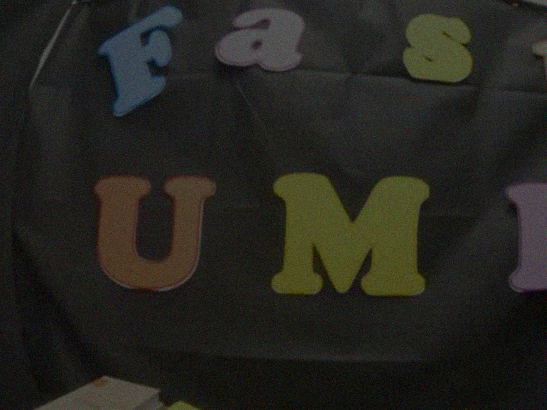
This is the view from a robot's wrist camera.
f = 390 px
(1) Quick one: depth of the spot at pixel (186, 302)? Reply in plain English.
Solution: The z-distance from the camera to the spot at pixel (186, 302) is 88.3 centimeters.
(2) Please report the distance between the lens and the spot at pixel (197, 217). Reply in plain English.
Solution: The depth at the spot at pixel (197, 217) is 93.0 centimeters.
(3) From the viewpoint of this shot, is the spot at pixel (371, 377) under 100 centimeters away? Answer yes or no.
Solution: Yes
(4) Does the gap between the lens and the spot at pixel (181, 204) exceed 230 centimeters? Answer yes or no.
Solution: No
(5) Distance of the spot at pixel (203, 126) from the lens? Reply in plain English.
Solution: The camera sees the spot at pixel (203, 126) at a depth of 98.4 centimeters.
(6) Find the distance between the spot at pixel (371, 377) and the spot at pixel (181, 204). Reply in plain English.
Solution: distance from the spot at pixel (371, 377) to the spot at pixel (181, 204) is roughly 64.3 centimeters
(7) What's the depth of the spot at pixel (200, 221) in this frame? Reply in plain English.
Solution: Along the camera's viewing axis, the spot at pixel (200, 221) is 92.6 centimeters out.
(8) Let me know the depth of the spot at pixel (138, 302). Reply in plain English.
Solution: Looking through the camera, the spot at pixel (138, 302) is about 89.5 centimeters away.
